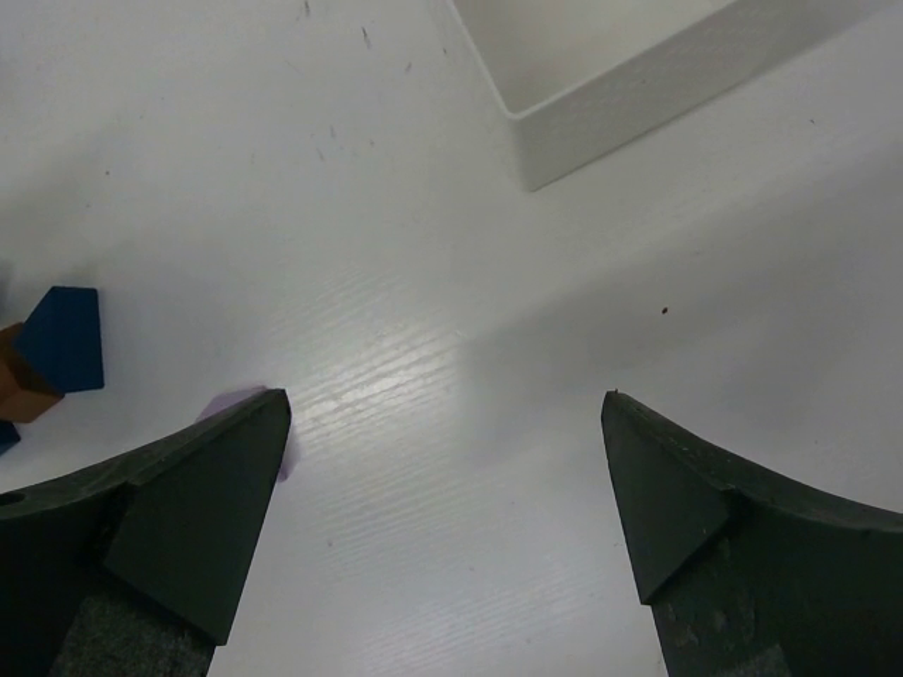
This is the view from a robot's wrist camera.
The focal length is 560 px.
How long is the blue rectangular block near (58, 342) from one end to the other in cm? Digits only. 5.4
Please estimate how far the blue rectangular block near (58, 342) lies from the white tray near (613, 88). Give it in cm. Digits only. 29.1
